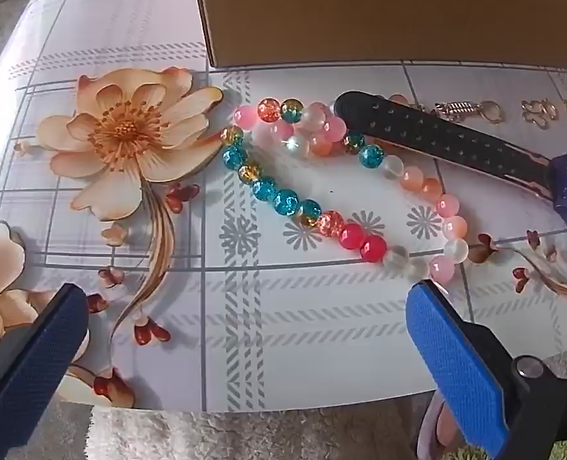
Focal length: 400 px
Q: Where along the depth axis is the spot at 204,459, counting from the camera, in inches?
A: ~6.1 inches
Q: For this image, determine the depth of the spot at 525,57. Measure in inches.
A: ~7.2 inches
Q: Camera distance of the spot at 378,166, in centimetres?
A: ~16.3 centimetres
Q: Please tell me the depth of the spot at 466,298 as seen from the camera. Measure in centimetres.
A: ~14.4 centimetres
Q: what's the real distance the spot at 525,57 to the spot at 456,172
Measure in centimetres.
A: ~9.6 centimetres
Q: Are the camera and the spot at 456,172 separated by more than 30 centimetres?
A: no
